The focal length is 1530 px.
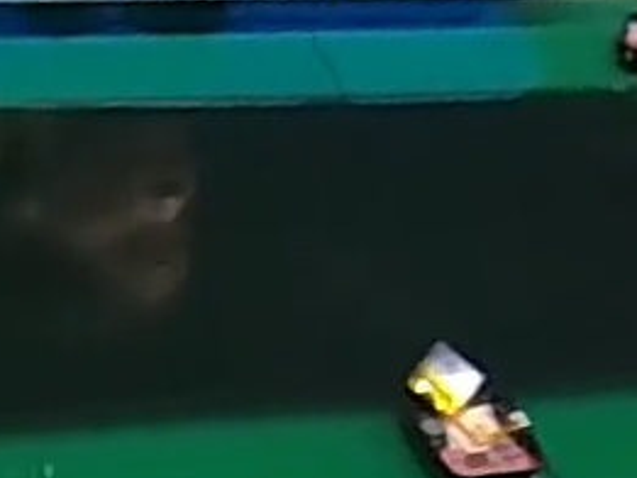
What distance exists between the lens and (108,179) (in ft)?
4.001

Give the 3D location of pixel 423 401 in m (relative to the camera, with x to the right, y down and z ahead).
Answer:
(0.035, 0.054, 0.517)

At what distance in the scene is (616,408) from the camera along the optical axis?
130.2 cm

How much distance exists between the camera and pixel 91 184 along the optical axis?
47.94 inches

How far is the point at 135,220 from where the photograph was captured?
1.136 m

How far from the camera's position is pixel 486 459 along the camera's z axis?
1.641ft

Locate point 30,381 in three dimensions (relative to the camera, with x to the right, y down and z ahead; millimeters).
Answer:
(-251, 125, 1321)

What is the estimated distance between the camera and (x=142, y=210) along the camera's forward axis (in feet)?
3.747

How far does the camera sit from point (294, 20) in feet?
2.608

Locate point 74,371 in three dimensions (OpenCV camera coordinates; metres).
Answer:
(-0.213, 0.117, 1.328)

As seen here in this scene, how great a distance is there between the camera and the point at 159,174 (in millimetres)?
1226

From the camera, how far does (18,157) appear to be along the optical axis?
122.6cm
